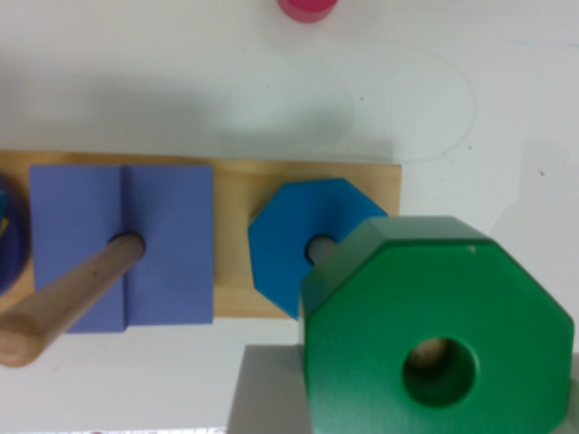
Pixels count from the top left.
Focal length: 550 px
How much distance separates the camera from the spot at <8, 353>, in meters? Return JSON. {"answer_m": 0.121}
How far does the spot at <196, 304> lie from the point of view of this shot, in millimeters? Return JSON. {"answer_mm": 266}
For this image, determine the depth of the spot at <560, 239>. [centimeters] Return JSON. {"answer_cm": 32.8}
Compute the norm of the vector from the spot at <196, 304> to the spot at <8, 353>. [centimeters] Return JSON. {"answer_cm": 14.7}
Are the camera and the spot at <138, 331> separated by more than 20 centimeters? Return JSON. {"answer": true}
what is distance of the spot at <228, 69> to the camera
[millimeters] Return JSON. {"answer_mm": 305}
